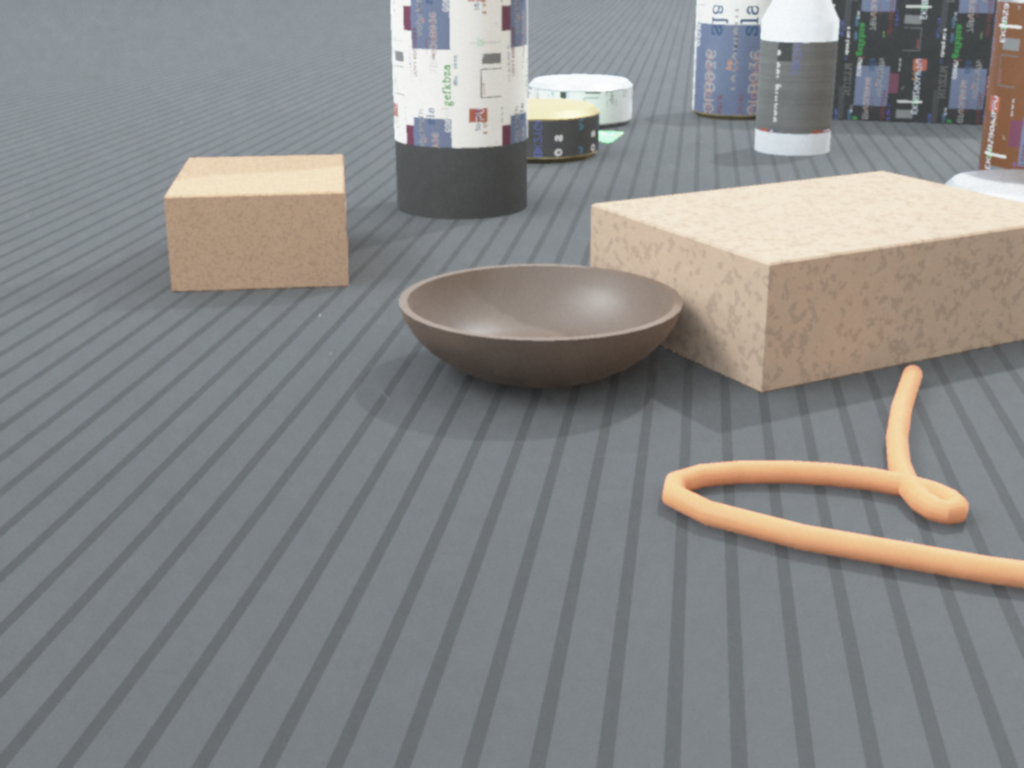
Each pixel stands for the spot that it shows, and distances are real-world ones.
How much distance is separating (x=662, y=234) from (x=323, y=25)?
69.53 inches

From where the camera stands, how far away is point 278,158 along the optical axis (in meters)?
0.671

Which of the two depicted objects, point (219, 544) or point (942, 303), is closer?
point (219, 544)

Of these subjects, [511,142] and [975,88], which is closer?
[511,142]

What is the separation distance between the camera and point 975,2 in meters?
1.051

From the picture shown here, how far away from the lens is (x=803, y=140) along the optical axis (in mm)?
937

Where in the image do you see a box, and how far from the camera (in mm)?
(824, 273), 462 mm

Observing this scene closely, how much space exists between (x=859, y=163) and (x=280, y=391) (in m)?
0.567

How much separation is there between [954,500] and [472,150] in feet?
1.388

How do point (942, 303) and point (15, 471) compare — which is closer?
point (15, 471)

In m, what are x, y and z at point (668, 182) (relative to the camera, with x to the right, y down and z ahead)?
(0.100, -0.128, 0.844)

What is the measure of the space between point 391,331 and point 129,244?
0.705 ft

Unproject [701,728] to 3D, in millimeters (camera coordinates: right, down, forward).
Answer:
(39, 71, 272)

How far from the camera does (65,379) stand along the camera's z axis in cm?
48.1

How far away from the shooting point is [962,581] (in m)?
0.332

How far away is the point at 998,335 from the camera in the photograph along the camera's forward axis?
515 mm

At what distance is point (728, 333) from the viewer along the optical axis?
476 millimetres

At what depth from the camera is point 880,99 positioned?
3.594 feet
